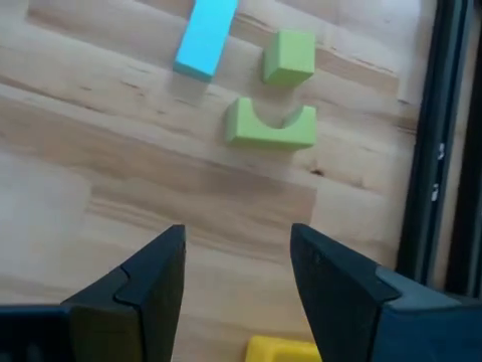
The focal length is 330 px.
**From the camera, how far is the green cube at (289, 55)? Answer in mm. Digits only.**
239

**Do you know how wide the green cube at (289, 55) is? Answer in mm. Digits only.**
40

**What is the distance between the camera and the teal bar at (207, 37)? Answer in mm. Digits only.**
240

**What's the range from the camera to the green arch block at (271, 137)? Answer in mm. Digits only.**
233

